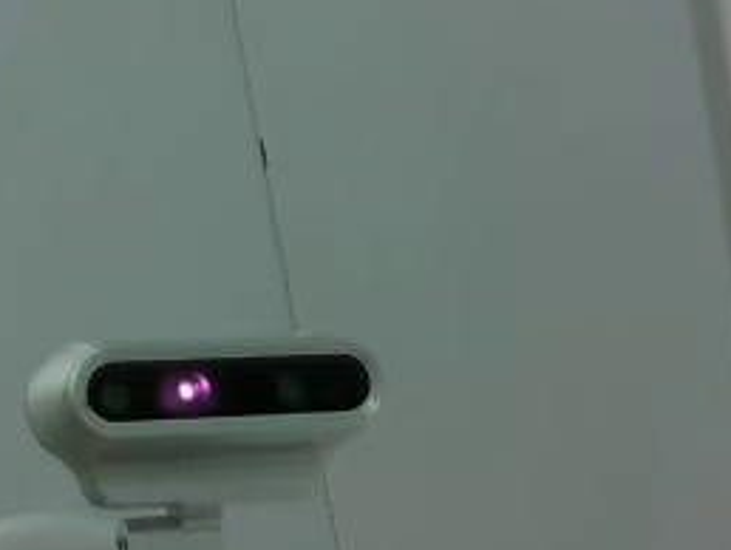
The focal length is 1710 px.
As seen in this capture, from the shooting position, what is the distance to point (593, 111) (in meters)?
1.444

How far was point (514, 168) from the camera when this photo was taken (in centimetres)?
144.6

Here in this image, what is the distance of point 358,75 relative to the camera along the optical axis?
1.441 metres

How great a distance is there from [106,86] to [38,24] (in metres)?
0.078

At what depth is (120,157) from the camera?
1.444m

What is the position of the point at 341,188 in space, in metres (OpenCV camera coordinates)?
(-0.020, -0.072, 1.446)

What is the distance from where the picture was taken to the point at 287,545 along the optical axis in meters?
1.467

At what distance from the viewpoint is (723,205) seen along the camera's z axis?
1449 millimetres

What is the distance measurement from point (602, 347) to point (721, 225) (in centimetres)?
13.6

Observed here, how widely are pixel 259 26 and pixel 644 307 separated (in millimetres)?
394

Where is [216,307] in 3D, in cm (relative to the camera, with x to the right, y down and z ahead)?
(-12.5, 2.7, 145.0)

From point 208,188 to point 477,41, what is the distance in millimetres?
252

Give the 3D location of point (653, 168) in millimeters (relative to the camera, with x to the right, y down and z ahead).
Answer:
(233, -86, 1447)

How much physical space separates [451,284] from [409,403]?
0.106 m

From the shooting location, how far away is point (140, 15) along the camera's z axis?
1.437m

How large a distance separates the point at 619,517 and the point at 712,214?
0.857ft

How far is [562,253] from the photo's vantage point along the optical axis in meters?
1.450

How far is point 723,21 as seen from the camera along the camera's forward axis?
4.651 feet
